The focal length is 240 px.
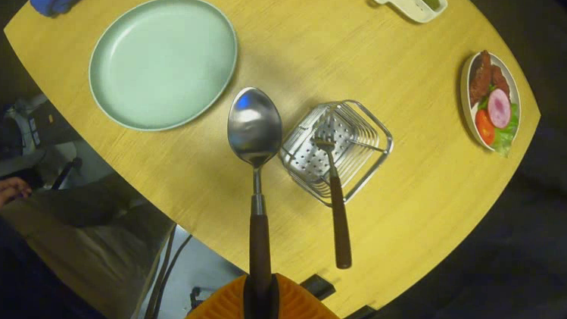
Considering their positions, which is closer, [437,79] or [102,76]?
[102,76]

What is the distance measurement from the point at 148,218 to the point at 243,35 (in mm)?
493

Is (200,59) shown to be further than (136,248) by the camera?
No

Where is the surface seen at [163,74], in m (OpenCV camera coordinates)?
(-0.153, -0.129, 0.271)

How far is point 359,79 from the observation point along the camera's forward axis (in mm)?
304

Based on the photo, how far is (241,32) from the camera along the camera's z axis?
0.276m

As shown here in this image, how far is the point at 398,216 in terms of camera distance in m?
0.341

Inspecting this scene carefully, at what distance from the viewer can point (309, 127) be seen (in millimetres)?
298

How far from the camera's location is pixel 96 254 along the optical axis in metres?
0.268

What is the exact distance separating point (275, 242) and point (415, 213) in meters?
0.232

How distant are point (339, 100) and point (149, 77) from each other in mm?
251

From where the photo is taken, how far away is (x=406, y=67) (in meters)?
0.305

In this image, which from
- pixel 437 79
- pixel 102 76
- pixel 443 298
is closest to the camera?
pixel 102 76

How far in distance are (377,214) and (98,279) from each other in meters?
0.432

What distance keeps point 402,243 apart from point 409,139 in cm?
19.7

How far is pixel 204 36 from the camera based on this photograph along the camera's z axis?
26.4 centimetres

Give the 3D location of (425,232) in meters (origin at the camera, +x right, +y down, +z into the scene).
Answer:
(0.255, 0.141, 0.360)

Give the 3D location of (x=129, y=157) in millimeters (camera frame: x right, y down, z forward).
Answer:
(-198, -5, 271)

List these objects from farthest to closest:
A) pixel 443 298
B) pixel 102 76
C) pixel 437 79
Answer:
pixel 443 298, pixel 437 79, pixel 102 76

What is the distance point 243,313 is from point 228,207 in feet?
0.721

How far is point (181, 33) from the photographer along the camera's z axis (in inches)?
10.27

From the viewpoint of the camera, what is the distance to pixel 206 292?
1129mm
